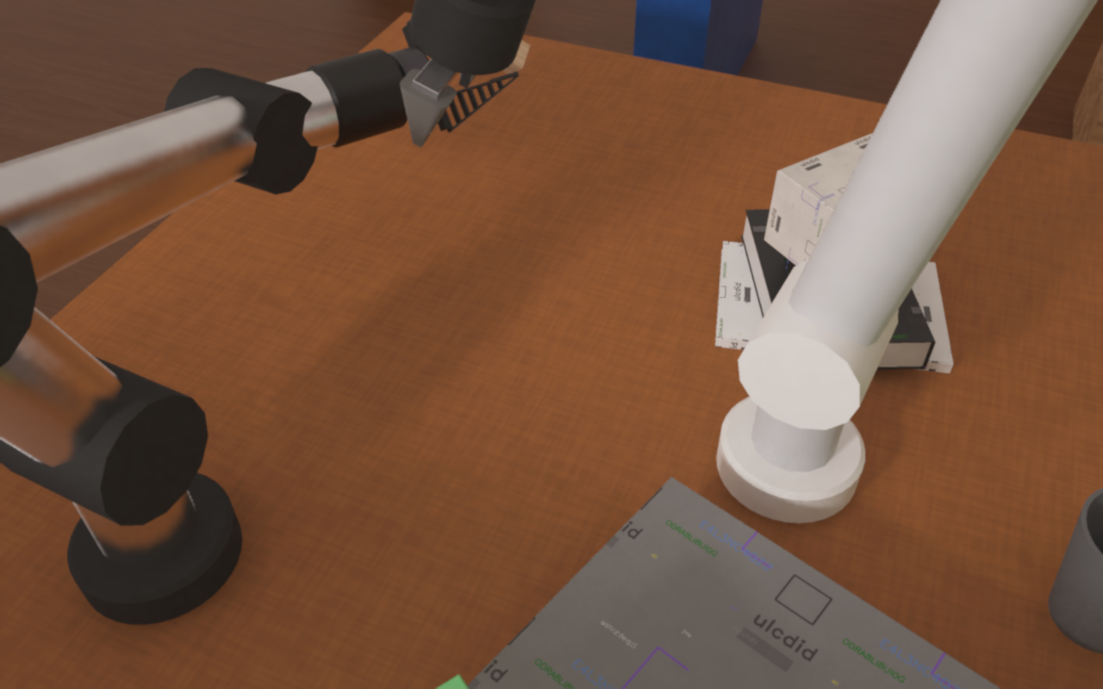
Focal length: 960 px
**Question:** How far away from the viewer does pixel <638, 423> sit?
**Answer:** 76.6 cm.

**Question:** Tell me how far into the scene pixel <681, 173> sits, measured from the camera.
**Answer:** 101.5 cm.

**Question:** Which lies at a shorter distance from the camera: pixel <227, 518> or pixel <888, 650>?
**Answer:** Pixel <888, 650>.

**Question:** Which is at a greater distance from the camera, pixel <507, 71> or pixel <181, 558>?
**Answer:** Pixel <507, 71>.

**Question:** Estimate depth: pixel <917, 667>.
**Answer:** 55.7 cm.

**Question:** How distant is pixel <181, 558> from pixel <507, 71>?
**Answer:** 53.5 cm.

